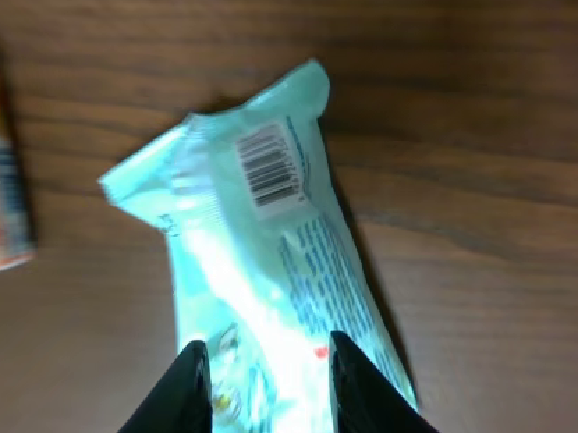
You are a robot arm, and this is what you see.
### On which side of the mint-green pack does the gripper appear in the picture, right or left? Format: JSON
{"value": "right"}

### Is the barcode sitting more than 0.64 inches off the gripper's centerline? Format: JSON
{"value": true}

